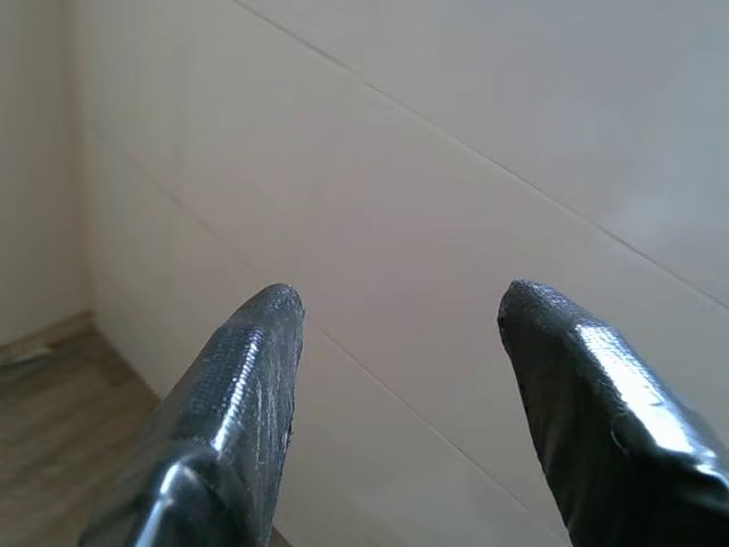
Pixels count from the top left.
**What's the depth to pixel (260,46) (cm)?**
39.0

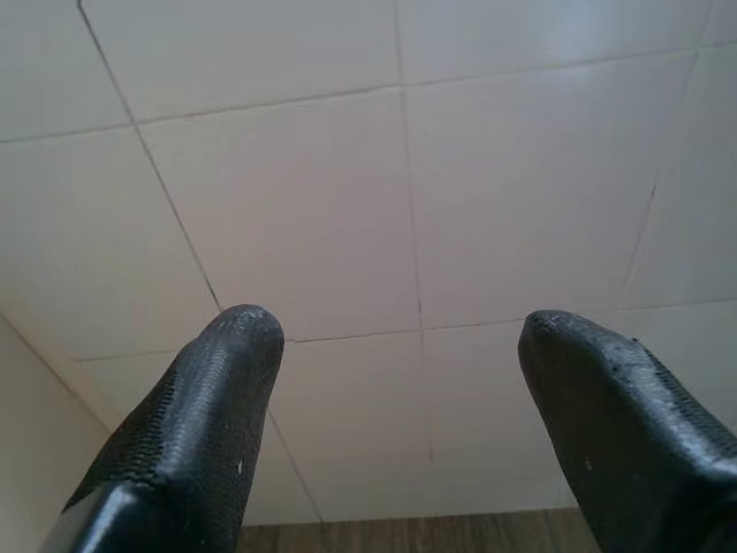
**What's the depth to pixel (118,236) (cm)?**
40.1

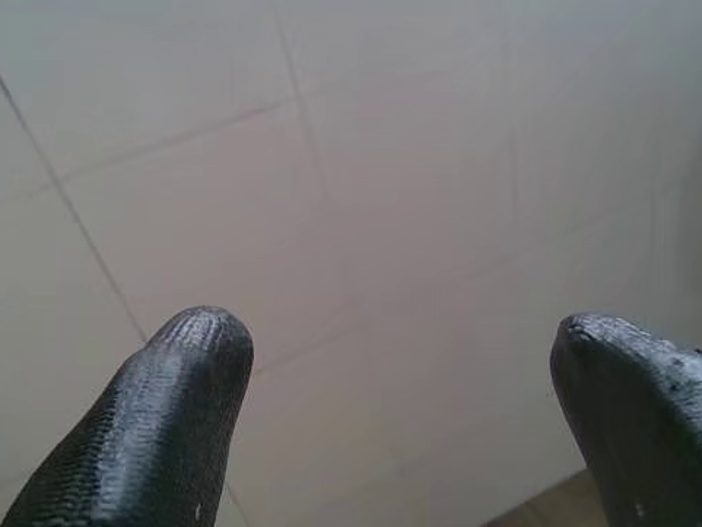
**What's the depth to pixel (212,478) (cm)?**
8.2

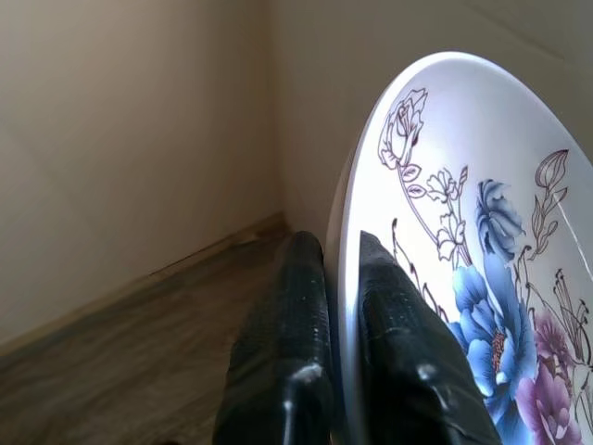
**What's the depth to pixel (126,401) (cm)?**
83.4

